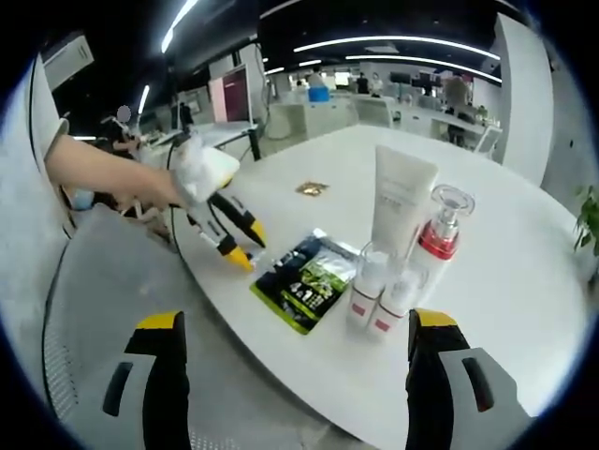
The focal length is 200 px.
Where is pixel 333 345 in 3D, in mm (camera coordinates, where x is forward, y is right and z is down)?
(199, 44, 139)

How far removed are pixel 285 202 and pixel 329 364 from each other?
0.351 m

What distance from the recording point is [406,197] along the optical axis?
0.146 m

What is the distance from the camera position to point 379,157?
154mm

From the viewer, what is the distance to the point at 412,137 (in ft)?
2.719

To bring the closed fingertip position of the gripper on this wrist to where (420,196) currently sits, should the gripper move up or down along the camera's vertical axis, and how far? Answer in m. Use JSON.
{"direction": "up", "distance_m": 0.079}

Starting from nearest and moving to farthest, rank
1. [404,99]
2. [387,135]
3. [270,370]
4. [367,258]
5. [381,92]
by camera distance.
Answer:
[367,258] < [270,370] < [387,135] < [404,99] < [381,92]

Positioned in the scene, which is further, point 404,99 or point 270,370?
point 404,99

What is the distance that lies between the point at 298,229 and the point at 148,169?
28.4 cm

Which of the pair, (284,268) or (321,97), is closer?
(284,268)

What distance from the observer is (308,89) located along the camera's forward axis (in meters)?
2.630

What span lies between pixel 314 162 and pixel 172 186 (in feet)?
1.587

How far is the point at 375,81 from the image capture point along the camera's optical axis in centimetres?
351.0

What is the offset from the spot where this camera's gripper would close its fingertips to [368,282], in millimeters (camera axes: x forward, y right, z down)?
(25, 48, -9)

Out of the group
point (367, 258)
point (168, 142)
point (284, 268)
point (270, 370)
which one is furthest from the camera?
point (168, 142)

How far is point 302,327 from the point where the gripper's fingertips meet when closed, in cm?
11.8

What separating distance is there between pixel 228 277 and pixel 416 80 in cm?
509.3

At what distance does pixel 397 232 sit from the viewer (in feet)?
0.547

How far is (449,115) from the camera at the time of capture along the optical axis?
2.042 meters

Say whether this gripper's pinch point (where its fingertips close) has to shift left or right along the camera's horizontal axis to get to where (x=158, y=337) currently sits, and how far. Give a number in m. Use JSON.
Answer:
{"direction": "left", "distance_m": 0.074}

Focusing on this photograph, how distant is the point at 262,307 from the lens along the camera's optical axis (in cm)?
25.3

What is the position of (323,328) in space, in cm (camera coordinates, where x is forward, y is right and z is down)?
(21.9, 3.3, 12.5)

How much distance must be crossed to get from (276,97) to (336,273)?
157.23 inches

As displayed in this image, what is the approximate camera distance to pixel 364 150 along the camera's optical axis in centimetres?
68.4

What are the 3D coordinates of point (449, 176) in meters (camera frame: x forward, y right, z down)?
(0.478, 0.487, -0.157)

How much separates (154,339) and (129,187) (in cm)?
27.1
